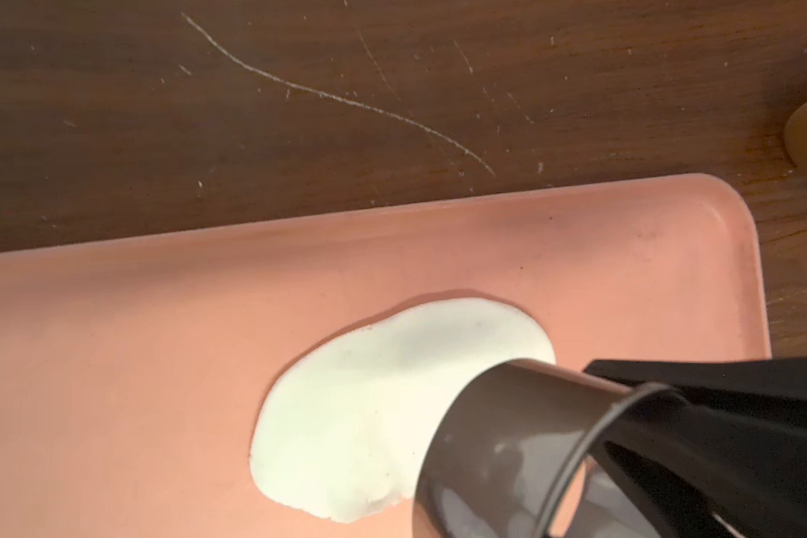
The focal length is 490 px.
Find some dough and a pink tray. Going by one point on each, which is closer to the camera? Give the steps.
Dough: pixel (353, 409), depth: about 21.0 cm
Pink tray: pixel (31, 396), depth: about 18.2 cm
Depths: 18.2 < 21.0
Closer: pink tray
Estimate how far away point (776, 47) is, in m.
0.28
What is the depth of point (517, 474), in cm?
10.3
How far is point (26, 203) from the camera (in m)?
0.18
